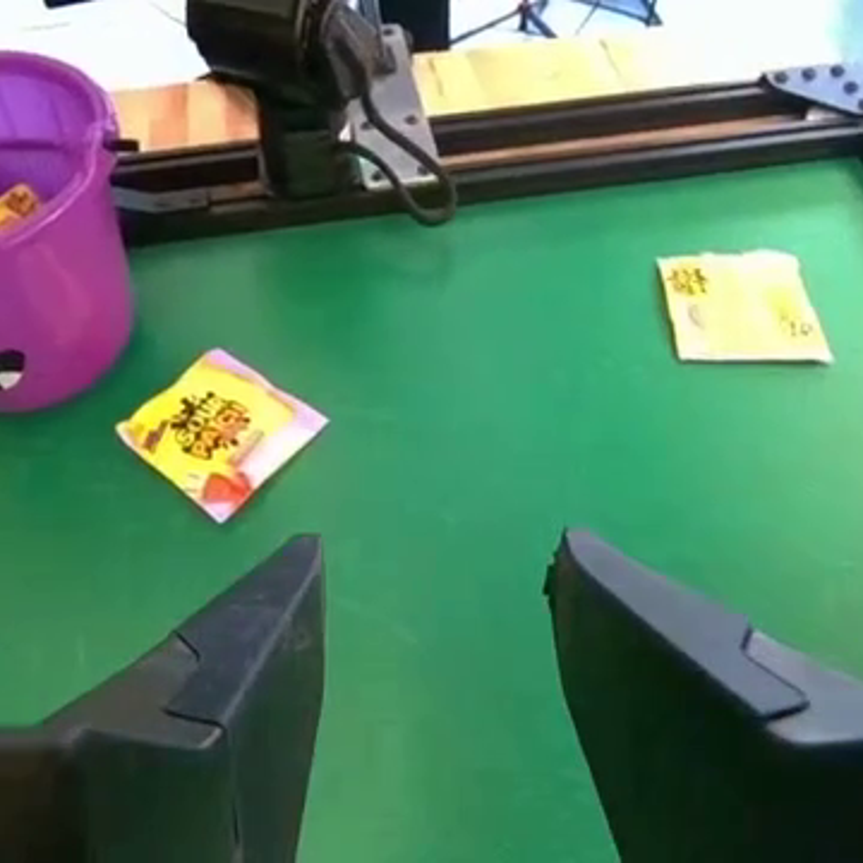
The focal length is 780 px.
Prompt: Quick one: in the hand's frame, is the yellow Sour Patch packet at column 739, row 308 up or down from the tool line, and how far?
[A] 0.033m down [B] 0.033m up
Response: A

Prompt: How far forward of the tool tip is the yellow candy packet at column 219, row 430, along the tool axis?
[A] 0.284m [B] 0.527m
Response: A

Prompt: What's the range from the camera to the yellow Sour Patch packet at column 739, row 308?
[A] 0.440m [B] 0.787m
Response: A

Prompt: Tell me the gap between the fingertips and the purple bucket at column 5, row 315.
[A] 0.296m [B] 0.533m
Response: A

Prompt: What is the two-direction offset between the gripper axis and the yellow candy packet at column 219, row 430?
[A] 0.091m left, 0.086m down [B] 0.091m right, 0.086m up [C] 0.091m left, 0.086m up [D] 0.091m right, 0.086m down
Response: A

